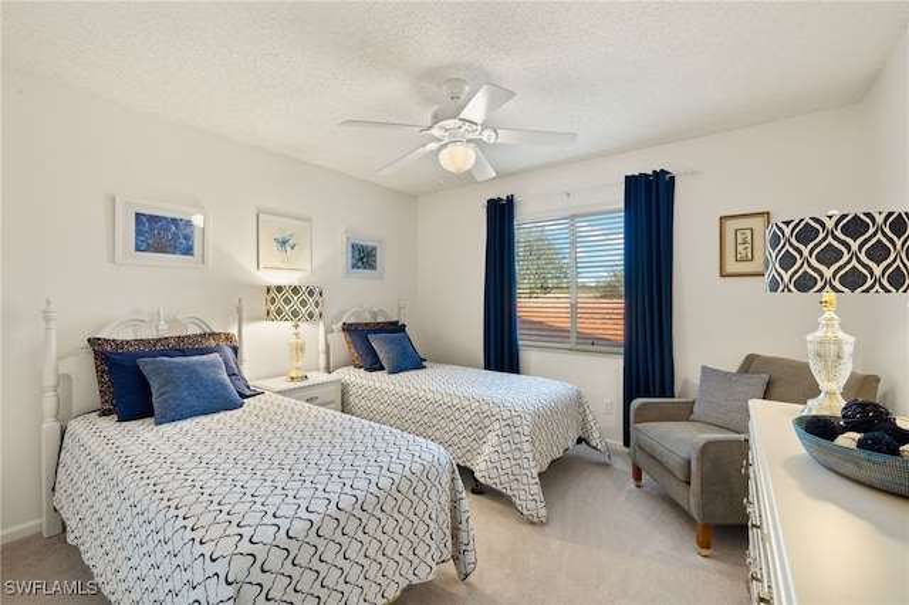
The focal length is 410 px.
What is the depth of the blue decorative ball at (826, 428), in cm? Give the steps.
Opposite edges: (804, 421), (843, 432)
True span ≈ 10.6 cm
Span in the image = √((843 - 804)² + (432 - 421)²) = 41 px
Distance from the camera = focal length × true span / span in the image = 410 × 10.6 / 41 = 106.0 cm
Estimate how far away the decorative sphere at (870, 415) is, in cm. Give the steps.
Opposite edges: (840, 416), (893, 417)
True span ≈ 13.9 cm
Span in the image = √((893 - 840)² + (417 - 416)²) = 53 px
Distance from the camera = focal length × true span / span in the image = 410 × 13.9 / 53 = 107.5 cm
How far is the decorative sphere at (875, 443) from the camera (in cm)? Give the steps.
Opposite edges: (856, 441), (900, 449)
True span ≈ 9.9 cm
Span in the image = √((900 - 856)² + (449 - 441)²) = 45 px
Distance from the camera = focal length × true span / span in the image = 410 × 9.9 / 45 = 90.2 cm
